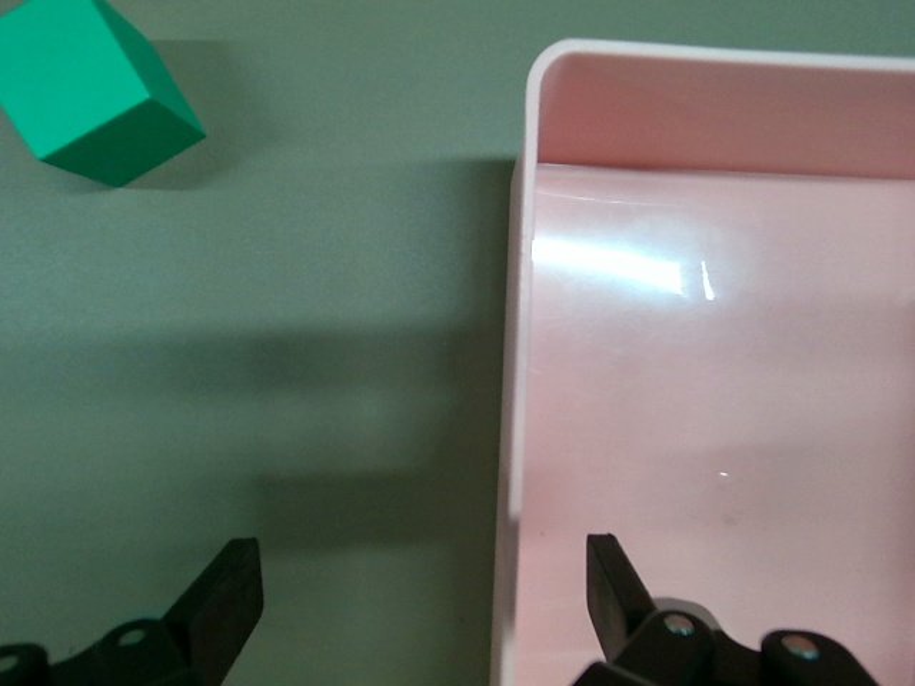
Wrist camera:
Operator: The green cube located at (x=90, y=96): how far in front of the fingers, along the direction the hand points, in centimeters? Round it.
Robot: 6 cm
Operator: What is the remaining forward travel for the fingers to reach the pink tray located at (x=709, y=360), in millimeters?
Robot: 105 mm
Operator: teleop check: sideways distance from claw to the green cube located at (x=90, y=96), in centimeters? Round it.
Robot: 12 cm to the left
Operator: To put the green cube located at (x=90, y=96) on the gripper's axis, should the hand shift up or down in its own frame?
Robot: up
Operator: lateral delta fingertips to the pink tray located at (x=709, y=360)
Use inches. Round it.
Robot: 5 in to the right
